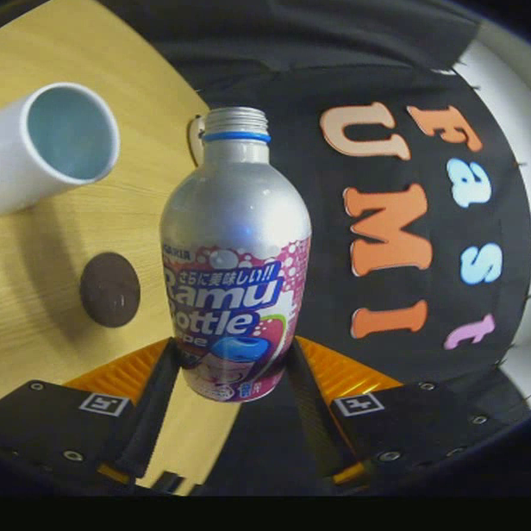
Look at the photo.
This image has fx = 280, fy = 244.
Prompt: width of the silver aluminium bottle? No need to be exact. Answer in a sentence.
Response: It's about 57 mm across.

Prompt: Range to the silver aluminium bottle? No need to be exact. Tell me briefly.
Response: Maybe 93 mm.

